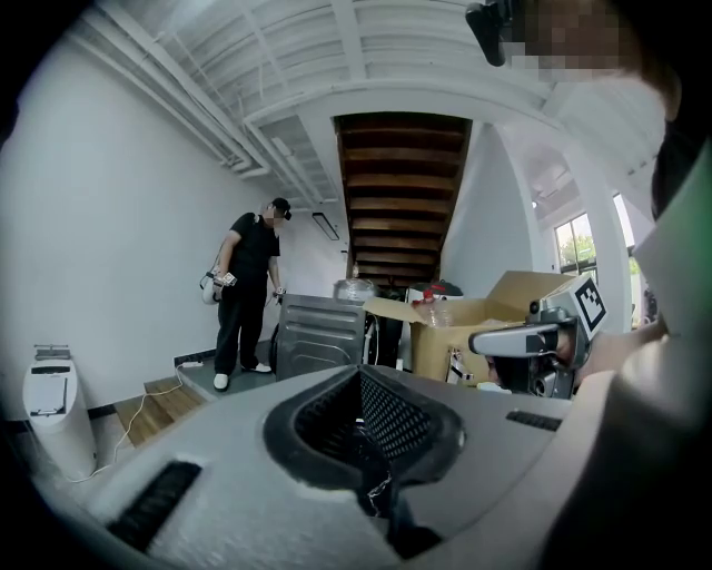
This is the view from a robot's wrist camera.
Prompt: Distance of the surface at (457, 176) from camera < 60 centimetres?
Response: No.

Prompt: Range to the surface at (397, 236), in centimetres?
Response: 230.3 centimetres.

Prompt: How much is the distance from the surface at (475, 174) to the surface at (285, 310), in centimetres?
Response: 212.7 centimetres.

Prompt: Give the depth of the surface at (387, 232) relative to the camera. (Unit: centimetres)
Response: 228.0 centimetres.

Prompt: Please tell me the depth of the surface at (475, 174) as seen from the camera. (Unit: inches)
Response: 52.3 inches.

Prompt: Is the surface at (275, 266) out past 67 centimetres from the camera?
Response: Yes.

